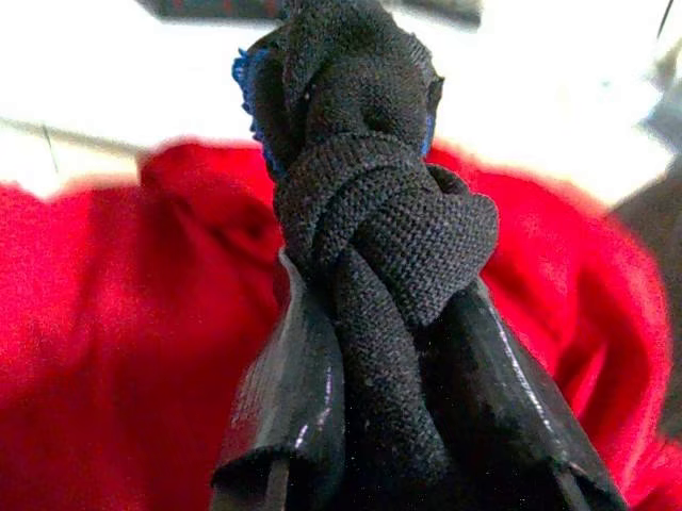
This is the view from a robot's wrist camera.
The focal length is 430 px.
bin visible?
No.

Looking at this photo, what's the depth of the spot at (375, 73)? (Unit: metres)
Roughly 0.087 m.

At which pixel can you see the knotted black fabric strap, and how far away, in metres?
(373, 213), 0.072 m

